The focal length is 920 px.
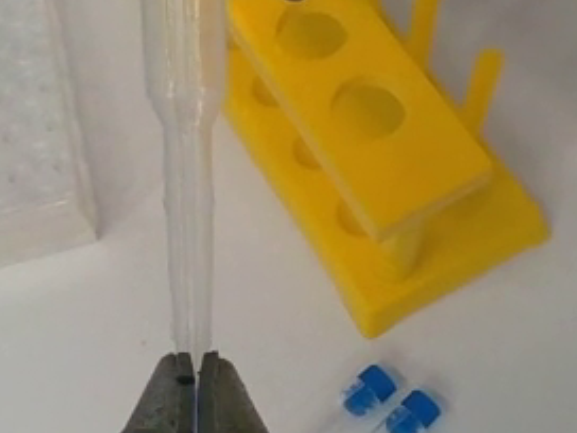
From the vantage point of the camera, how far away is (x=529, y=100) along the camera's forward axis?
371 mm

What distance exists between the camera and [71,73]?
1.273ft

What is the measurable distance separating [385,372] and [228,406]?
21.7 cm

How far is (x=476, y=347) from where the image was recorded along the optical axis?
331 mm

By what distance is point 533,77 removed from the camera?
0.376 m

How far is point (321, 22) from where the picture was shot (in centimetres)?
28.4

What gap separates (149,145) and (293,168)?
0.207 ft

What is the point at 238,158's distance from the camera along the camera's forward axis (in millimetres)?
368

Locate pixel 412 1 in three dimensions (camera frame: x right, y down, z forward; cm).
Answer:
(5.0, -8.9, 39.3)

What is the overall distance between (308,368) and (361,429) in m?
0.029

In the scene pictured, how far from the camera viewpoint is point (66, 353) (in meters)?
0.336

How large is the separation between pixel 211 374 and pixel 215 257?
0.217 m

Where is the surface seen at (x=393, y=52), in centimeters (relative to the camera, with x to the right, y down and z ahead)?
(3.0, -4.8, 27.7)

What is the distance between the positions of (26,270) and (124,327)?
4.7cm

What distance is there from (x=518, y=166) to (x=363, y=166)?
11.8 cm

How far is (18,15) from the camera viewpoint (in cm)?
39.4

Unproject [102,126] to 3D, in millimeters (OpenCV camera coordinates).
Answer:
(-77, -37, 376)

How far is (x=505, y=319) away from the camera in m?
0.335
